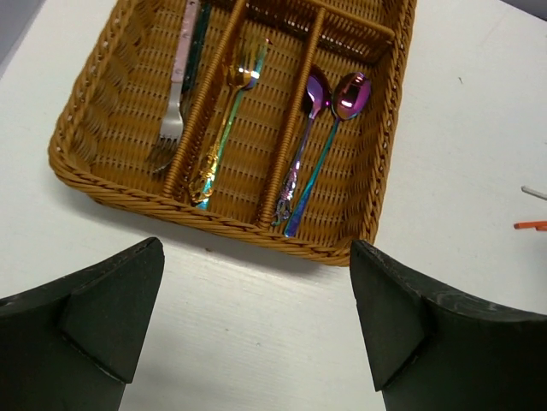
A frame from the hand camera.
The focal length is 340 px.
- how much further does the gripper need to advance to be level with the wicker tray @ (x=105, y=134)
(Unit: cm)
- About 18.5 cm along the axis.
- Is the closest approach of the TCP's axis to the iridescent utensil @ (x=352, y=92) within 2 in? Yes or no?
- no
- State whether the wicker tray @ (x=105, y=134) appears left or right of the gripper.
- I'm going with left.
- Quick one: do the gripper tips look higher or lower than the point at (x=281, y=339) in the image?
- The gripper tips are higher in the image.
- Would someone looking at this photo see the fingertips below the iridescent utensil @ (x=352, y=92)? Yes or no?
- Yes.
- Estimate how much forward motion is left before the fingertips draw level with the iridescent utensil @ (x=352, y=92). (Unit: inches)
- 10.1 in or so.
